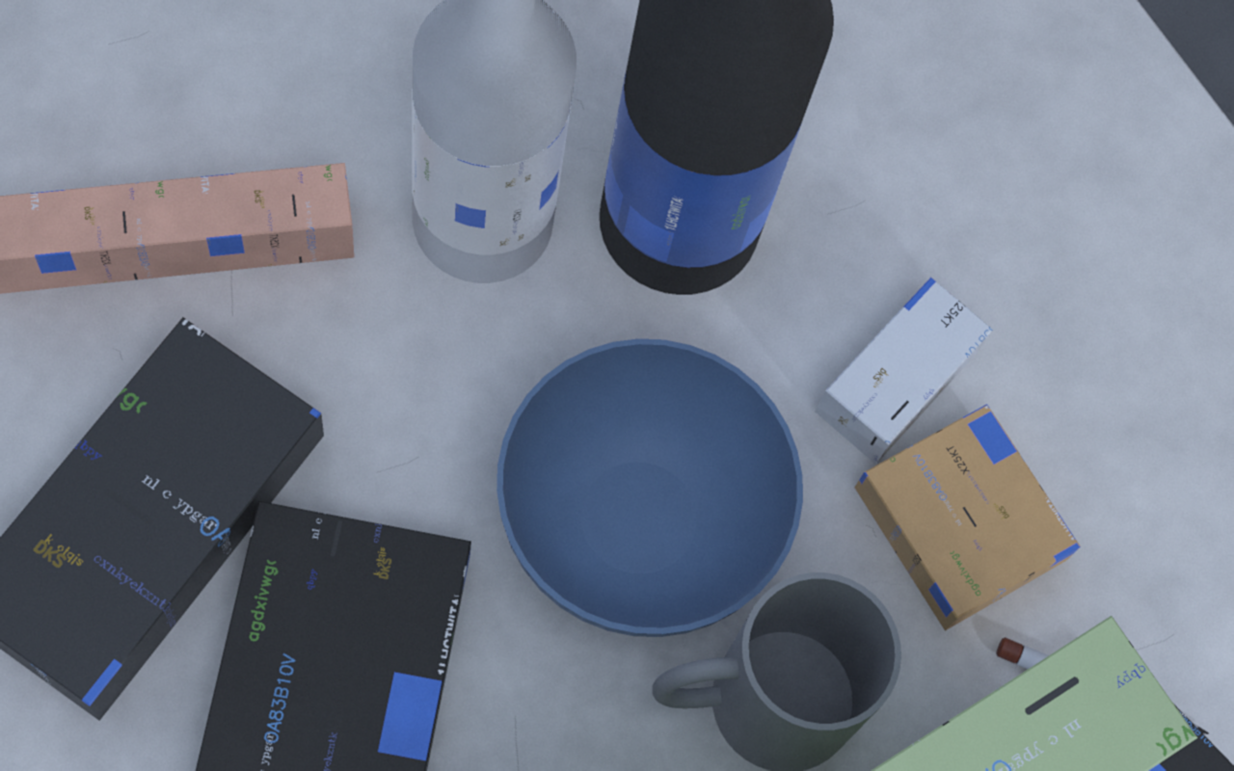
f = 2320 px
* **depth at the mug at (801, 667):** 117.6 centimeters
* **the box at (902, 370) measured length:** 9.3 centimeters
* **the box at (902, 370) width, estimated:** 4.4 centimeters
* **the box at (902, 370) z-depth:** 119.9 centimeters
